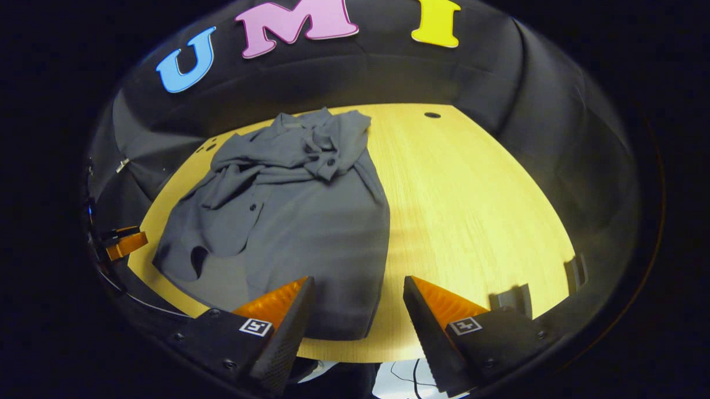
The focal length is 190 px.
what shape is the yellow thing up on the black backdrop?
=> it's shaped like a capital letter i.
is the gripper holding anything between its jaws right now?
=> no, nothing
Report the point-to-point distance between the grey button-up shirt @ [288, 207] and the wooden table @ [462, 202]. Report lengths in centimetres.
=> 25.8 centimetres
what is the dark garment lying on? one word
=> table
